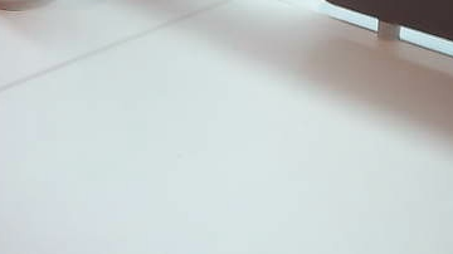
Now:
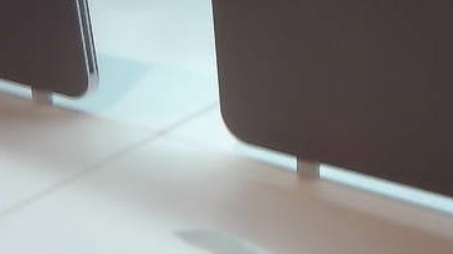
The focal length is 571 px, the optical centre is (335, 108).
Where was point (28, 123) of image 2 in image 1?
out of view
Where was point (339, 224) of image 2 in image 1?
[415, 80]
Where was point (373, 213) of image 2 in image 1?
[449, 73]
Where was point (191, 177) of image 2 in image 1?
[279, 30]
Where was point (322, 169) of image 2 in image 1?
[402, 31]
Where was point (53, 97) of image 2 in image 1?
out of view
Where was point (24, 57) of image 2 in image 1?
out of view
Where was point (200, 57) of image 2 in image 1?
out of view
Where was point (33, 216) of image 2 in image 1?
[140, 49]
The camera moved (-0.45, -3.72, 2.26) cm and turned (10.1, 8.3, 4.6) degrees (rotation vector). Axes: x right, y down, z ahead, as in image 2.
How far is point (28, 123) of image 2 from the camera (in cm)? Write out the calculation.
In image 1: out of view, so can't triangulate
Estimated depth ~ 68.2 cm
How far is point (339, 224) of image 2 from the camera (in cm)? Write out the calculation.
In image 1: (415, 80)
Lens distortion: small
Corrected for the turn = (415, 80) rotated by (-10.1, -8.3, -4.6) degrees = (333, 178)
Disparity in y = 178 - 224 = -46 px
Pixels from centre = 178 - 108 = 70 px
Depth = (focal length * move down - pixels from centre * move ahead) / disparity = (571 * (-3.72) - 70 * 2.26) / (-46) = (-2124.12 - 158.2) / (-46) = -2282.32 / (-46) = 49.6 cm
